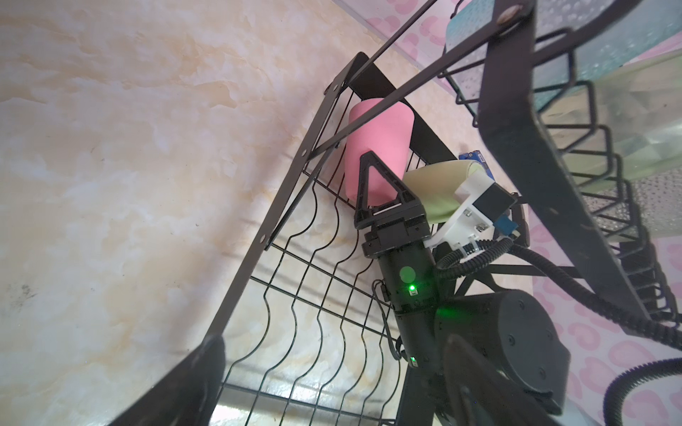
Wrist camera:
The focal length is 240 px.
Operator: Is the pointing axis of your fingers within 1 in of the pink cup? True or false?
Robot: False
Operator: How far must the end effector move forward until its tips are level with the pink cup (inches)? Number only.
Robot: 8.4
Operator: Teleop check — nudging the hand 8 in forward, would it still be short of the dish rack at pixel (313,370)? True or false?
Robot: False
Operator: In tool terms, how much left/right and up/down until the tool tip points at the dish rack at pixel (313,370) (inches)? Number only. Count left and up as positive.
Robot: (+0.8, -7.8)
